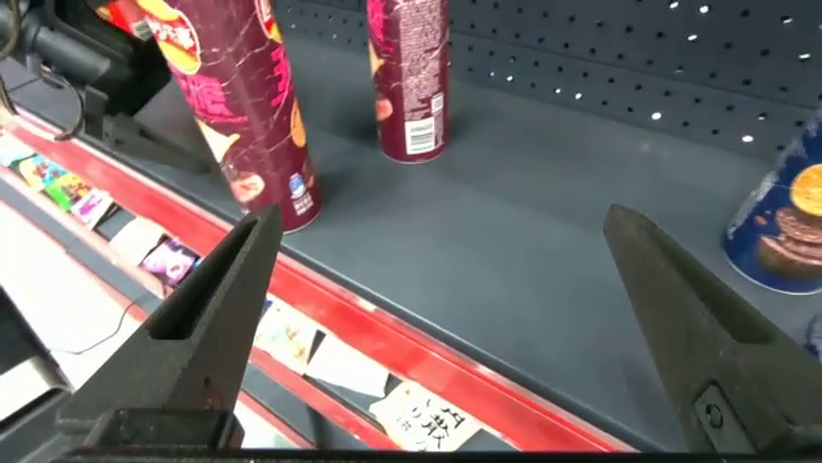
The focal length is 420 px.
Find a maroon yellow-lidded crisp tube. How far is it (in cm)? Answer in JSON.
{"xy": [218, 40], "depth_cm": 21.2}
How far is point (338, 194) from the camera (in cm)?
35.8
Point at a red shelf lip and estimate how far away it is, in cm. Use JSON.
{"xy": [532, 423], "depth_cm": 23.8}
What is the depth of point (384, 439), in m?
0.62
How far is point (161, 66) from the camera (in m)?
0.34
